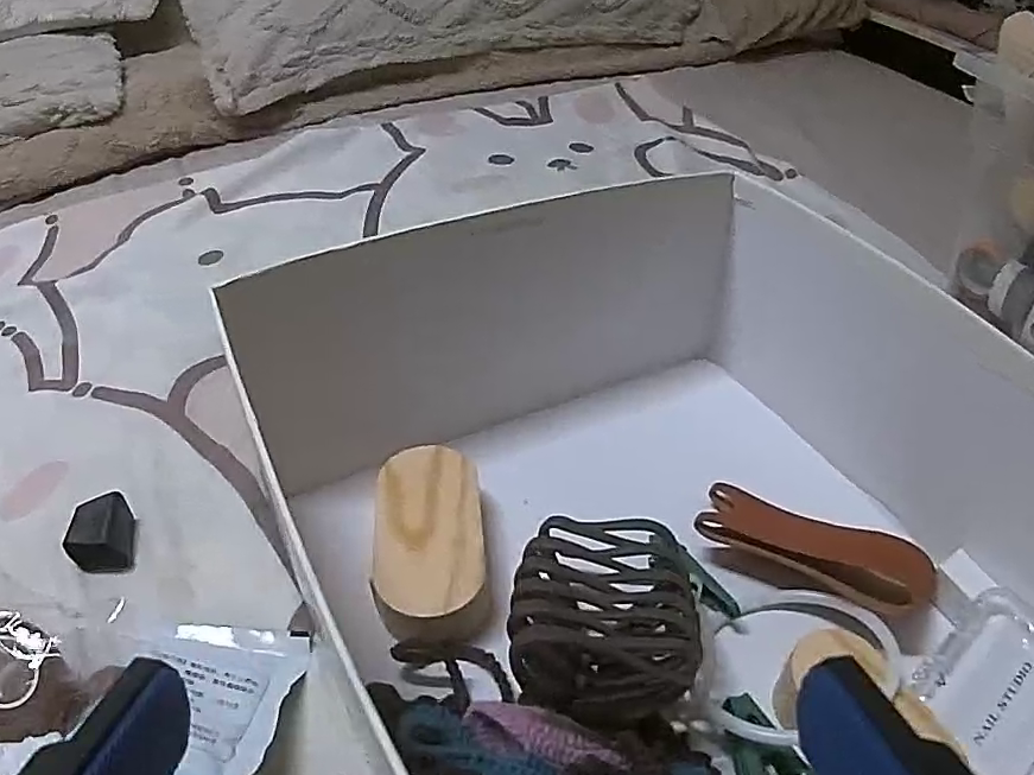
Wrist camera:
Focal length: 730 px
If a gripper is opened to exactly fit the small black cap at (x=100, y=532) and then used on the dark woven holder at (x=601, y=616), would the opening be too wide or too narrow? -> too narrow
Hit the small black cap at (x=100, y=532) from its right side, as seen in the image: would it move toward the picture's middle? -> no
